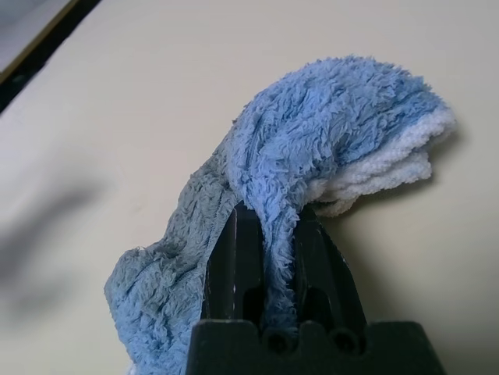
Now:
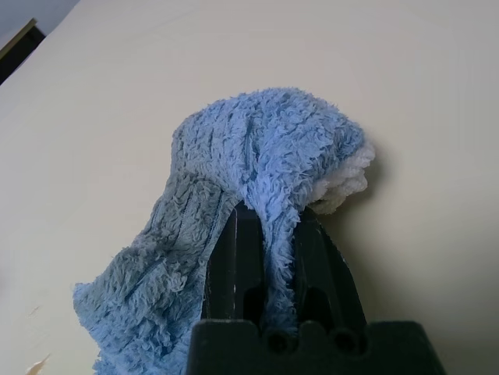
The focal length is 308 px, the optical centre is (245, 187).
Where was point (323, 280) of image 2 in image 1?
on the gripper
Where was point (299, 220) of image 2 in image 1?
on the gripper
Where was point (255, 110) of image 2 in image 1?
moved
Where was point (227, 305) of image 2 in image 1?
on the gripper
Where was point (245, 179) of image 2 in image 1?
moved
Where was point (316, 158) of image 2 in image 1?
moved
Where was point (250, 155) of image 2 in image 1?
moved
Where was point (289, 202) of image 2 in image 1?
moved
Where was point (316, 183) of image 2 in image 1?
moved
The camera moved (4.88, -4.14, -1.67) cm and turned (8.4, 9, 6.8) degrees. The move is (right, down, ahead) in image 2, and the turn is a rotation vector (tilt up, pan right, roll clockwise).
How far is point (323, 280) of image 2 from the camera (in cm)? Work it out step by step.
Same point in image 1: it moves with the camera, so can't triangulate
Depth by eye ≈ 8.1 cm
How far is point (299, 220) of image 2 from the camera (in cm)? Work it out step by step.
Same point in image 1: it moves with the camera, so can't triangulate
Depth by eye ≈ 9.9 cm
